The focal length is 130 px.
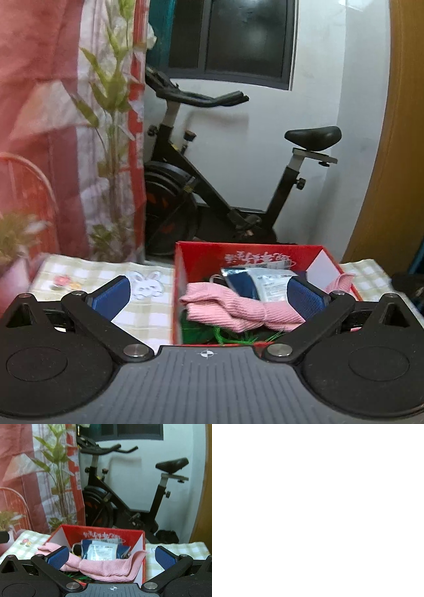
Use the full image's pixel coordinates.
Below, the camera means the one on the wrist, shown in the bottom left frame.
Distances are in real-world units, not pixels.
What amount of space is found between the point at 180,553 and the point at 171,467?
0.551 meters

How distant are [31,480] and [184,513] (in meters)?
1.289

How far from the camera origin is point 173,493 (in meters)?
1.106

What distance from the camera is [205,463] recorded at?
469 millimetres

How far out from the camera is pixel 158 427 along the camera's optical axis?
103.9cm

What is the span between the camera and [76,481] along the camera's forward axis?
1027 millimetres

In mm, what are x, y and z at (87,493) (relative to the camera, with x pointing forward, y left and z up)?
(1185, 168, 155)

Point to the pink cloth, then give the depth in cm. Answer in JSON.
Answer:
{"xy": [108, 566], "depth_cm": 33.1}

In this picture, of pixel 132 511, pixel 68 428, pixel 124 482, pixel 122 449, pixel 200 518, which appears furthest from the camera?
pixel 124 482

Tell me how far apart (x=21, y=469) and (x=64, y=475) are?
0.346m

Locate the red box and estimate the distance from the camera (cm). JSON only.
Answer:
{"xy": [140, 539], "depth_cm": 41.1}

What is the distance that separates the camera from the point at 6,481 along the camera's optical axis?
53.3 cm

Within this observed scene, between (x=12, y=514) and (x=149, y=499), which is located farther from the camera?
(x=149, y=499)

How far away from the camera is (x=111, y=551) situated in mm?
378

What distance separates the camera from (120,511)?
112.1 cm

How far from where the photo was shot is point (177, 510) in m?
1.149

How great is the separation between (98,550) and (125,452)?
99.0 centimetres

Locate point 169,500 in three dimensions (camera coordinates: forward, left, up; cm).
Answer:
(115.1, -60.0, 9.6)

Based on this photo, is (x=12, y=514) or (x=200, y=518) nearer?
(x=200, y=518)
